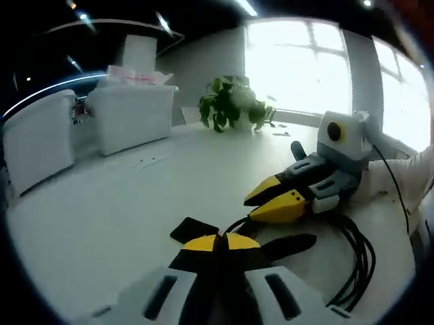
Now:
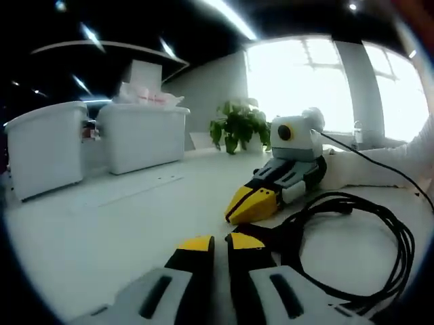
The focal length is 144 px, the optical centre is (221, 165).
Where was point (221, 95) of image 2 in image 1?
[216, 70]
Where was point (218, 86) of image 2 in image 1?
[213, 60]
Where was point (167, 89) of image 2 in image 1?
[161, 62]
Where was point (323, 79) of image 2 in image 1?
[323, 64]
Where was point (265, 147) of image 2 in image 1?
[254, 127]
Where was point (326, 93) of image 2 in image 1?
[325, 78]
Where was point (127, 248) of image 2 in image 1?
[111, 229]
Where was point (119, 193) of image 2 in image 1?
[107, 176]
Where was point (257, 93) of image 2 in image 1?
[253, 69]
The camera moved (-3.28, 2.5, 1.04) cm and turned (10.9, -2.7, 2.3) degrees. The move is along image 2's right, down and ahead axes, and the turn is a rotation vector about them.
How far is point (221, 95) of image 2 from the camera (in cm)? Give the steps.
Match in image 1: (216, 70)
Lens distortion: too large to triangulate
Depth: about 254.1 cm
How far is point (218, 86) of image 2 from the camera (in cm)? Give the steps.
Match in image 1: (213, 60)
Lens distortion: too large to triangulate
Depth: about 254.1 cm
